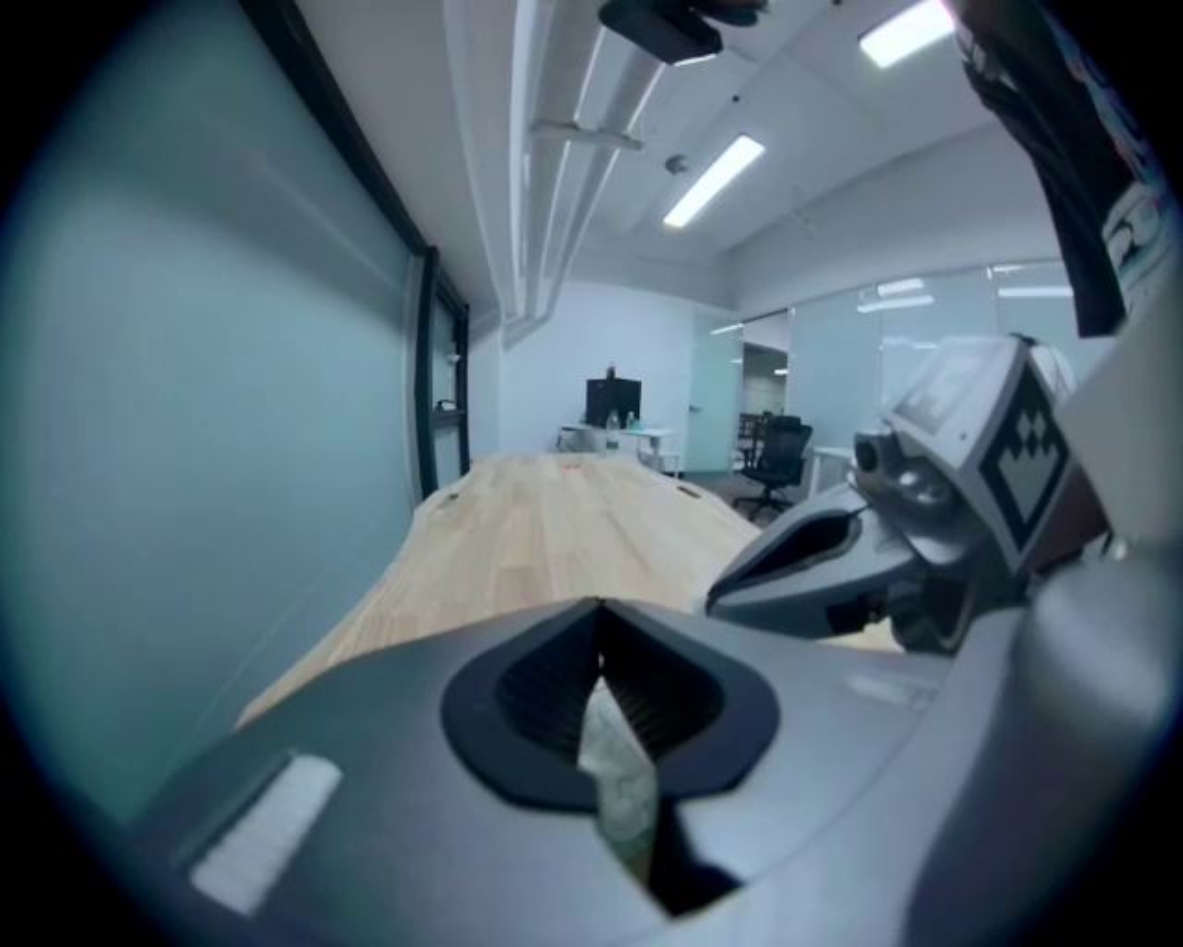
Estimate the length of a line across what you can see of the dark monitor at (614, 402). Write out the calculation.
Physical size ≈ 52.5 cm
Edges: (586, 402), (640, 402)
Apparent size = 640 − 586 = 54 px
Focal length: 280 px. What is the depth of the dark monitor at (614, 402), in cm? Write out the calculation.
Depth = focal length × physical size ÷ apparent size = 280 × 52.5 ÷ 54 = 272.2 cm
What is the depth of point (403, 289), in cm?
100.3
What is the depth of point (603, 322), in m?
3.19
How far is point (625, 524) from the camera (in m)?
0.58
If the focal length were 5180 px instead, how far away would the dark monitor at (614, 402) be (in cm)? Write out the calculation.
Depth = focal length × physical size ÷ apparent size = 5180 × 52.5 ÷ 54 = 5036.1 cm
